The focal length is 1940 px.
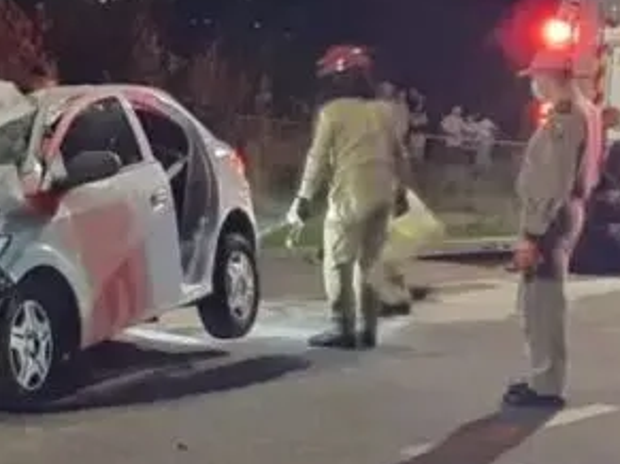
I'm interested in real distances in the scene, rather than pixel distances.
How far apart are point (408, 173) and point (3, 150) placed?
3165mm

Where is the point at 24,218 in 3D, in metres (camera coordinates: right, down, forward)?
(-1.39, -0.07, 9.43)

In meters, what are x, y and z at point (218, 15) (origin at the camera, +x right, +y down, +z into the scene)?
(-2.69, -6.37, 57.20)

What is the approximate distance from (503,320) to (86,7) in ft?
50.8

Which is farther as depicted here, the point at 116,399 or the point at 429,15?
the point at 429,15

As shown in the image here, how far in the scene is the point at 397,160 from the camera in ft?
39.7

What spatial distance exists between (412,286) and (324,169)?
15.5 ft

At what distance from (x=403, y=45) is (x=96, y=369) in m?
49.5

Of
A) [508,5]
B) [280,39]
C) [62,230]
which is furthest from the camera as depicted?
[508,5]

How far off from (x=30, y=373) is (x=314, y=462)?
1660 millimetres

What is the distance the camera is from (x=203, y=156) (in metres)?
11.7

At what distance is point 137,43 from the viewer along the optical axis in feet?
87.2

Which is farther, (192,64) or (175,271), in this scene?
(192,64)

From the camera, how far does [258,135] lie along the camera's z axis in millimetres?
25790

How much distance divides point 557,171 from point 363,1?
56.7 meters

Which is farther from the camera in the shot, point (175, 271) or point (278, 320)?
point (278, 320)

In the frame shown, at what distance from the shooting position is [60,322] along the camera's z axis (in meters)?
9.77

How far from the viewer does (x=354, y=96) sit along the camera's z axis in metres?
12.2

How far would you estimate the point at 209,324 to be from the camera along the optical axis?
12190mm

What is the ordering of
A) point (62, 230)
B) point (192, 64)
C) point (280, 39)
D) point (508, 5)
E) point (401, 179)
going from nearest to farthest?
point (62, 230)
point (401, 179)
point (192, 64)
point (280, 39)
point (508, 5)

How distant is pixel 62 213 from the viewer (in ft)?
31.9

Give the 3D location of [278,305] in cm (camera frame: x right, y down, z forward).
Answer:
(-24, 55, 1445)

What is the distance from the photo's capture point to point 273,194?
81.0 ft
